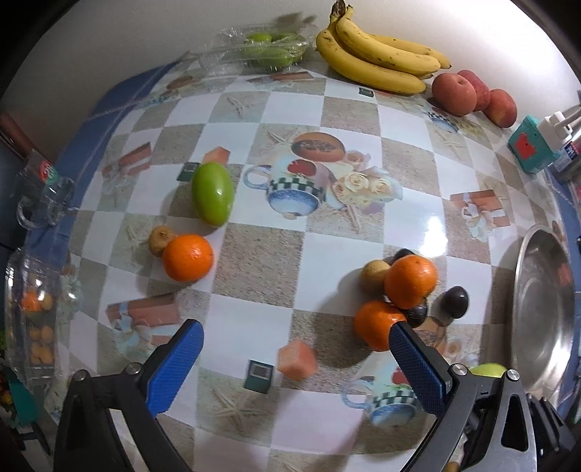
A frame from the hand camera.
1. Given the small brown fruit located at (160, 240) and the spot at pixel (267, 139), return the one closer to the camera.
small brown fruit located at (160, 240)
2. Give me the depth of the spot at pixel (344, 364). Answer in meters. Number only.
0.148
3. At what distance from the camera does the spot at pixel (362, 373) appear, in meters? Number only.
0.145
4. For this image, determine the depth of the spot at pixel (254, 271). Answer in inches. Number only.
6.7
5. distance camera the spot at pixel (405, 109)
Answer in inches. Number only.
8.4
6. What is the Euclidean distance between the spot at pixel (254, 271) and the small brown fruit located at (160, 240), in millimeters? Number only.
82
